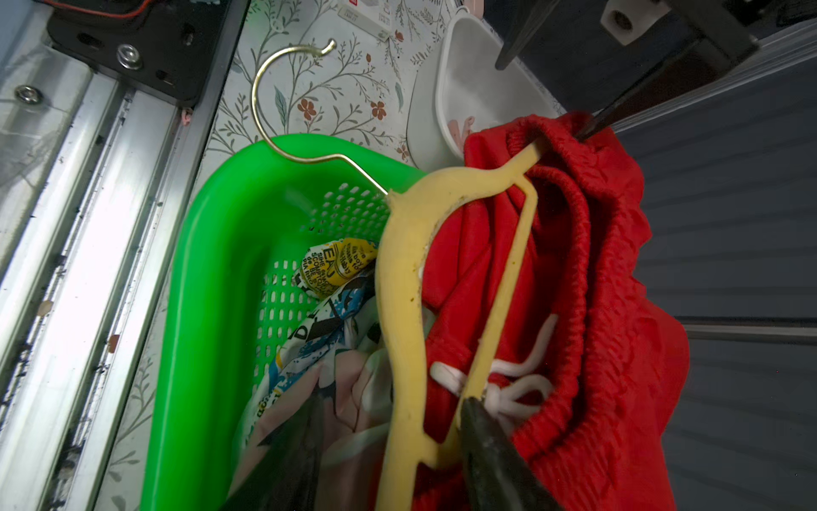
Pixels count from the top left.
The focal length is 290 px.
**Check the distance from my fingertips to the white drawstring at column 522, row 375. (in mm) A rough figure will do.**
54 mm

